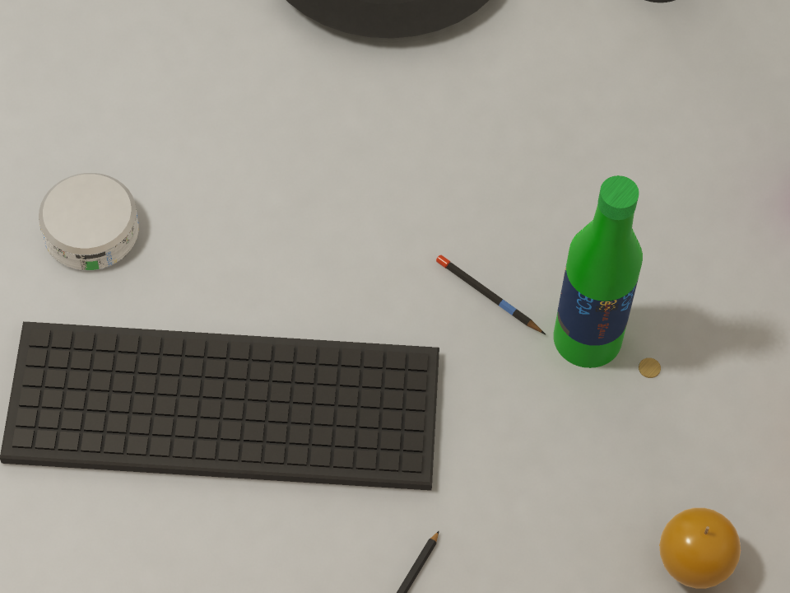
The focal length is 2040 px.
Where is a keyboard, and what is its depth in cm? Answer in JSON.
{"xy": [223, 406], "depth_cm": 171.1}
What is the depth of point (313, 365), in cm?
173.3
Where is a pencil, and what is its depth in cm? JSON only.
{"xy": [487, 292], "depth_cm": 178.1}
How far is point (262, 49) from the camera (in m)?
1.916
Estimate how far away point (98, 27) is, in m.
1.924
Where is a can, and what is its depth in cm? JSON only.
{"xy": [89, 221], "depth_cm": 177.5}
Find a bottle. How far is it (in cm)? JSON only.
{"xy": [600, 279], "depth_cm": 163.1}
